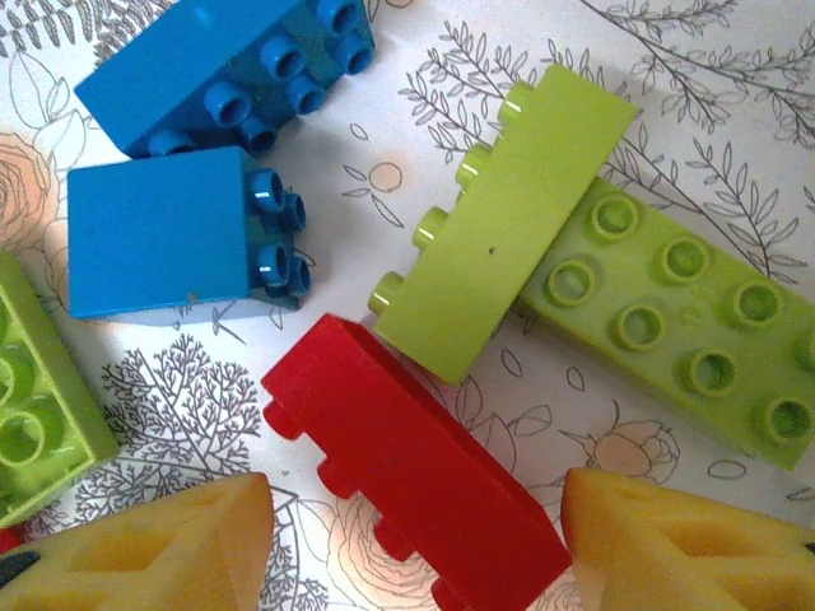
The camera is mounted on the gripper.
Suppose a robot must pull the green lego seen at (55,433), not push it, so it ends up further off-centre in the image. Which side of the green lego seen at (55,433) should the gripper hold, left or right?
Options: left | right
left
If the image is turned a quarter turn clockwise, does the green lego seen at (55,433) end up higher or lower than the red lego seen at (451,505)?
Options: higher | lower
higher
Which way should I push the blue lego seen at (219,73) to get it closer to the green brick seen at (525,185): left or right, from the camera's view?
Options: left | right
right
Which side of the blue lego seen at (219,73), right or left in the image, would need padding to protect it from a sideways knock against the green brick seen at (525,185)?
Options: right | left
right
